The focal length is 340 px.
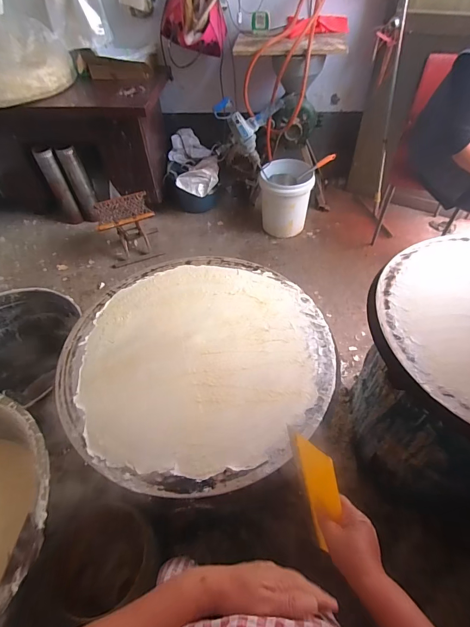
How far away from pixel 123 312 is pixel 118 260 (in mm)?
1294

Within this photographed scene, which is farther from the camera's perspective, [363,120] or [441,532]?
[363,120]

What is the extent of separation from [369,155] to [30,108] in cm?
194.5

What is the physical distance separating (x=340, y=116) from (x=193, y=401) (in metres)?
2.22

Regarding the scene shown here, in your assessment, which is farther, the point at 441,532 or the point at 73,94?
the point at 73,94

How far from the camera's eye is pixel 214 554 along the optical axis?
44.79 inches

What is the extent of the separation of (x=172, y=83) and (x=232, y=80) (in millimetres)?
366

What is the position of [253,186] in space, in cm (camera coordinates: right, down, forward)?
(13.2, -88.7, 237.8)

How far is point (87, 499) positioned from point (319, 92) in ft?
7.94

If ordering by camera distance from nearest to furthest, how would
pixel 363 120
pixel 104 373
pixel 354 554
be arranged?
1. pixel 354 554
2. pixel 104 373
3. pixel 363 120

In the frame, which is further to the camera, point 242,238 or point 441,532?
point 242,238

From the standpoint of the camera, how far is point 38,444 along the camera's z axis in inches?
27.60

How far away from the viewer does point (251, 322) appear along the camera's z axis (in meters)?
0.83

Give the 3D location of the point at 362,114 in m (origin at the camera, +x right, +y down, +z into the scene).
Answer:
(0.800, -1.251, 2.126)

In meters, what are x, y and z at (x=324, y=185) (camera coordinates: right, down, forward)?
(0.646, -0.921, 2.447)

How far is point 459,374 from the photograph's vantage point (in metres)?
0.72

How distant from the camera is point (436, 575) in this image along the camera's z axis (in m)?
1.05

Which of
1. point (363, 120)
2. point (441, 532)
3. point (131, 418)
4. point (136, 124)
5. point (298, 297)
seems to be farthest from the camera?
point (363, 120)

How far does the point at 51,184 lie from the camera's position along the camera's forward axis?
201.6cm

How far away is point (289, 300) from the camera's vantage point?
87.6cm

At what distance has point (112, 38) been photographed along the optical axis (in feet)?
6.26

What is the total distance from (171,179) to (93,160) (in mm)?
470

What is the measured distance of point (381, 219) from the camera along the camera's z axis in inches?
80.65
